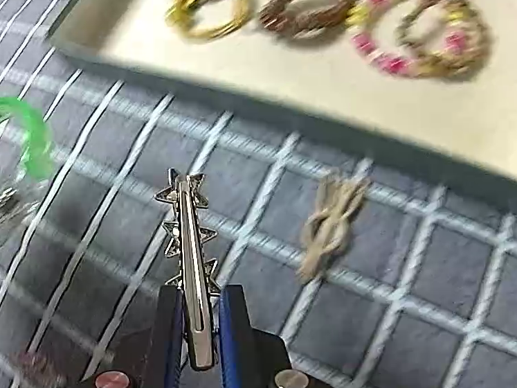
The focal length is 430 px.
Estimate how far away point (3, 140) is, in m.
0.28
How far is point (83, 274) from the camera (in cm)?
22.5
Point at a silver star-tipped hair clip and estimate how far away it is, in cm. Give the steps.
Location: (194, 278)
Opposite edges: (180, 174), (206, 369)
Size in pixels = sqrt((206 - 180)**2 + (369 - 174)**2) = 197 px
Real size ~ 6.4 cm
Depth = focal length * real size / size in pixels = 430 * 6.4 / 197 = 14.0 cm
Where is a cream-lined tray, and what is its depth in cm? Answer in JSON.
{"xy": [486, 134], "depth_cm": 17.8}
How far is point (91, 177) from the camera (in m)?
0.24
